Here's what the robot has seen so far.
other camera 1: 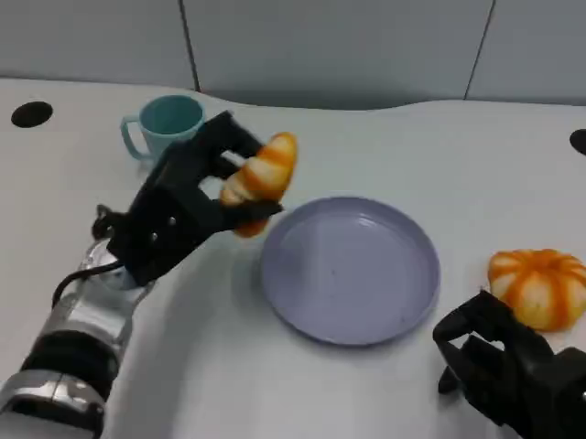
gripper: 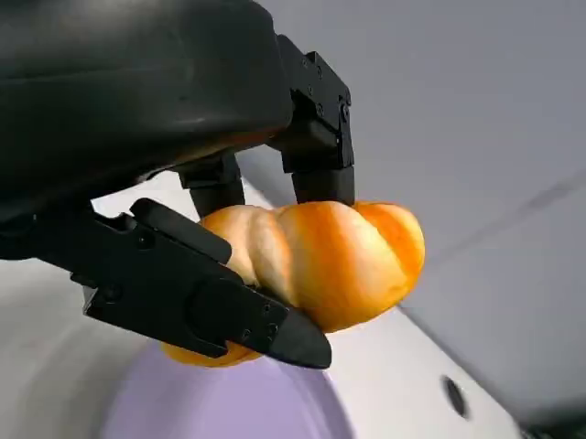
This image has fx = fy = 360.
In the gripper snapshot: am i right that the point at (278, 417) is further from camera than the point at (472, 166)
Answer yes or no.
no
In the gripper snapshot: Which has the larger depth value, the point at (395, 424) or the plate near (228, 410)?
the point at (395, 424)
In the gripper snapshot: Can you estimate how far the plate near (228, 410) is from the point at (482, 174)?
341 mm
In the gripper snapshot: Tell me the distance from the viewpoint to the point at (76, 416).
188 mm
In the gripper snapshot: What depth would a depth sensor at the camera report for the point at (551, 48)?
315 mm
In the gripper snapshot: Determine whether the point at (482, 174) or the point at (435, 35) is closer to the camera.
the point at (435, 35)
